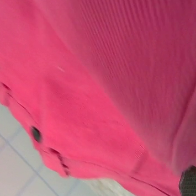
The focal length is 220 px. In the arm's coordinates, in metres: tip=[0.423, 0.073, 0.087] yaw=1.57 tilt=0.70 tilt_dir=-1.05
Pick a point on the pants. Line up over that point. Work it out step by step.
Pants: at (117, 52)
Going straight down, the gripper lands at: (141, 90)
Offset right in the image ≈ -0.013 m
Offset up in the image ≈ 0.029 m
Image right, in the arm's axes = (cos(yaw), sin(yaw)) = (cos(1.57), sin(1.57)) = (0.001, 1.000)
Image up, in the arm's axes = (-sin(yaw), cos(yaw)) = (-1.000, 0.001)
Move = offset right · image right + offset up · image up = -0.013 · (0.001, 1.000) + 0.029 · (-1.000, 0.001) = (-0.029, -0.013) m
Goal = tip + move = (0.423, 0.073) + (-0.029, -0.013) = (0.394, 0.060) m
Length of the move = √((-0.029)² + (-0.013)²) = 0.032 m
Already lined up (within 0.02 m)? 0.032 ≥ 0.02, so no
